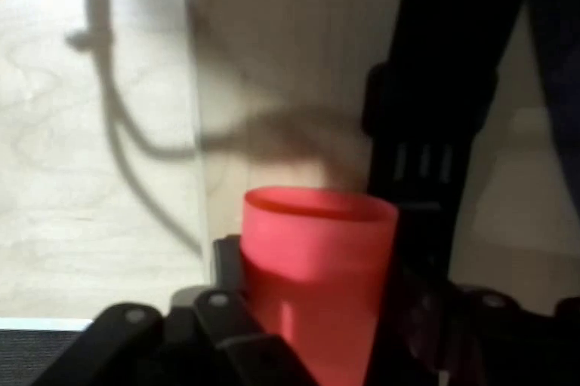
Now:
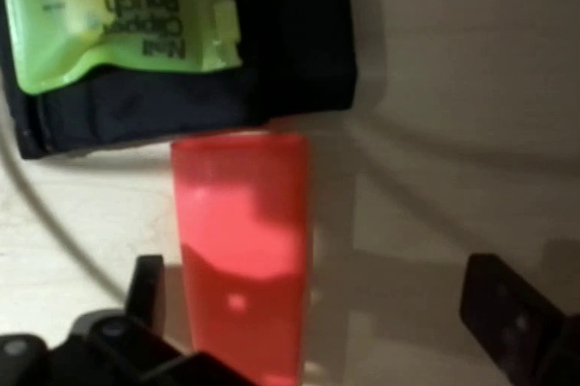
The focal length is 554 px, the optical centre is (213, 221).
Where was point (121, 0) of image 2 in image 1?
out of view
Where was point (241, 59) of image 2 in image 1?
out of view
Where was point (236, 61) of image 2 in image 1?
out of view
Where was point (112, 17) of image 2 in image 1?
out of view
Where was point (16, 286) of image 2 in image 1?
out of view
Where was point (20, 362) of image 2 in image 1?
on the gripper
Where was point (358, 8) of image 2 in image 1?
out of view
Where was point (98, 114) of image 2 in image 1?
out of view
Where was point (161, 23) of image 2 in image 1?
out of view
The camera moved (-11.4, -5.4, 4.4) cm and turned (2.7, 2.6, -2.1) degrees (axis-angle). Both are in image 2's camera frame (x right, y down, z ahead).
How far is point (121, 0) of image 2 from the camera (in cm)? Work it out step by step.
Same point in image 1: out of view, so can't triangulate
Estimated depth: about 14.1 cm
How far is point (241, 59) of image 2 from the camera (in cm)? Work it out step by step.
Same point in image 1: out of view, so can't triangulate
Estimated depth: about 15.5 cm
